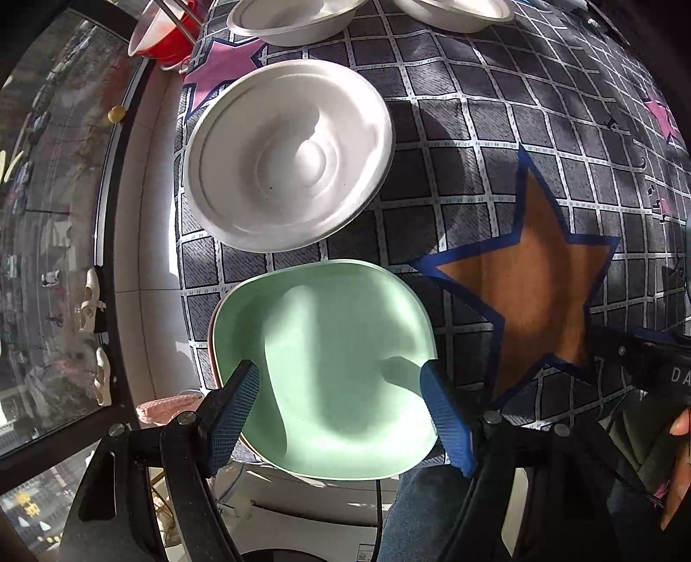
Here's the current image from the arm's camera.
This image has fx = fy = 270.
(1) What's the distance to pixel x=372, y=188 from the camera position?
Solution: 0.127 m
(2) What's the distance to pixel x=249, y=482 from the camera position?
Solution: 0.862 m
(3) What's the distance to pixel x=318, y=385 from the camera position?
Solution: 0.157 m
(4) What's the distance to pixel x=410, y=84 from the camera position?
Solution: 0.151 m
(5) What's the distance to pixel x=514, y=167 from the camera position?
Solution: 0.142 m
